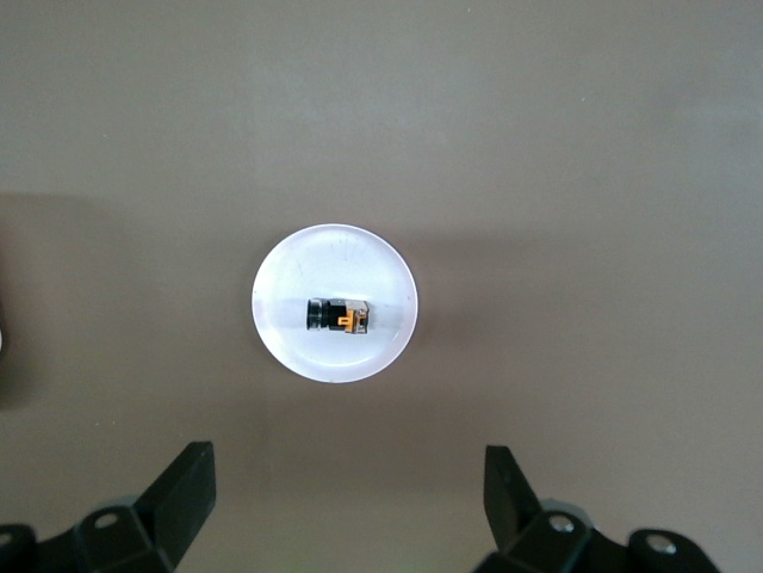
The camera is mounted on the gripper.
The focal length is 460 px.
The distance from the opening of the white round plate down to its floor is 1.5cm.
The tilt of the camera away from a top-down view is 14°.
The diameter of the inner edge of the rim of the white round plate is 17.5cm.
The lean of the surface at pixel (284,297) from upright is 86°.
